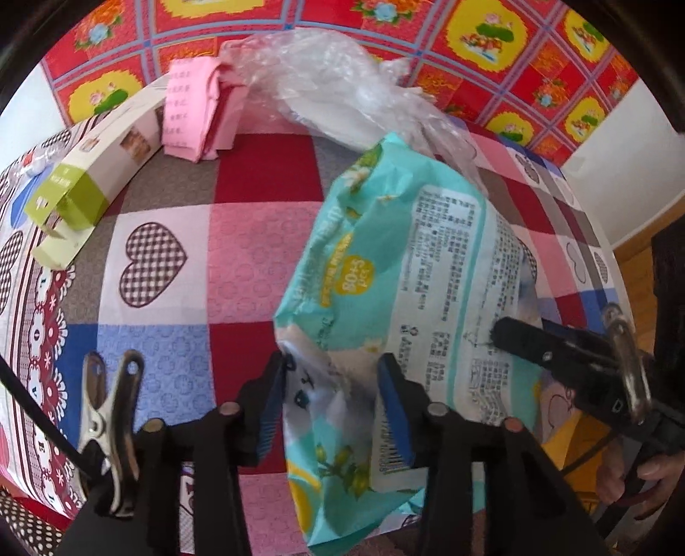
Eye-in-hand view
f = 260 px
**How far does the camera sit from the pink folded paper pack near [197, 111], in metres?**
approximately 0.125 m

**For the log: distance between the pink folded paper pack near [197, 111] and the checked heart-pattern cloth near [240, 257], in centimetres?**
approximately 10.6 cm

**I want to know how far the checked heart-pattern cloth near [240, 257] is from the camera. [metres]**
approximately 0.141 m

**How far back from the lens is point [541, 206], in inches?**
approximately 9.7 in

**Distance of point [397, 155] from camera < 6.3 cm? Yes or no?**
no

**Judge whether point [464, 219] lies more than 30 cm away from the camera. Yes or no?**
no

